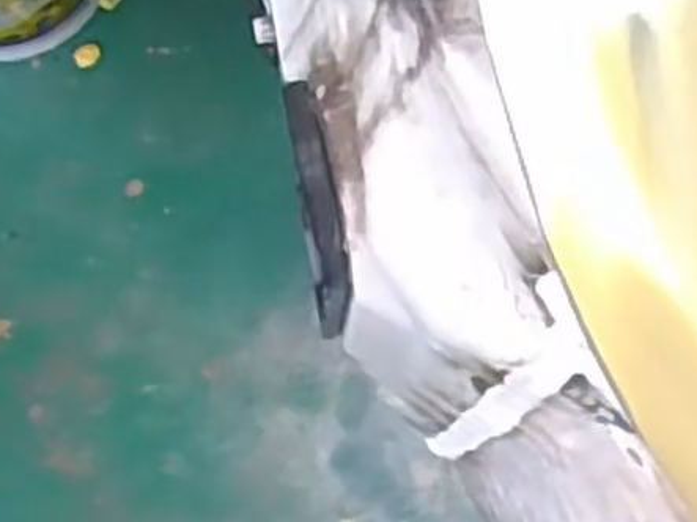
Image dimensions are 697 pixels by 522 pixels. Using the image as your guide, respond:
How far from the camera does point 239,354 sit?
1.207 m

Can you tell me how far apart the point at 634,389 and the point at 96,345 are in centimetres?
103.6

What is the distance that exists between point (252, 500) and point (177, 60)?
1.752 feet

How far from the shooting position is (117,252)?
123.0 cm

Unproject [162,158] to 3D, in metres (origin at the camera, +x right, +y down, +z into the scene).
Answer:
(-0.224, -0.124, 1.280)

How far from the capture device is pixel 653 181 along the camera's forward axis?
227 millimetres

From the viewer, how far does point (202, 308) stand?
4.153 feet

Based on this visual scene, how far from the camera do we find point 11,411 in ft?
3.873

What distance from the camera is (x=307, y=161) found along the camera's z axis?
1.690ft

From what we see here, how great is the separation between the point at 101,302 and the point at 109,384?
93 millimetres

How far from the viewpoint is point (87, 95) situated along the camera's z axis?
1.294 metres

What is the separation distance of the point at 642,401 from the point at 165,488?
1006 millimetres

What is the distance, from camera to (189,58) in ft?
4.317

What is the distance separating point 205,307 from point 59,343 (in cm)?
17.8

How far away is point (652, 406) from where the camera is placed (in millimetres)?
234

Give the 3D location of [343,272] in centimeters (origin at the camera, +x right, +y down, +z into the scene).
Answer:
(-0.3, 0.5, 51.4)

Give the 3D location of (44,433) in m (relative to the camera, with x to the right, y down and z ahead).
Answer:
(-0.334, 0.189, 1.172)
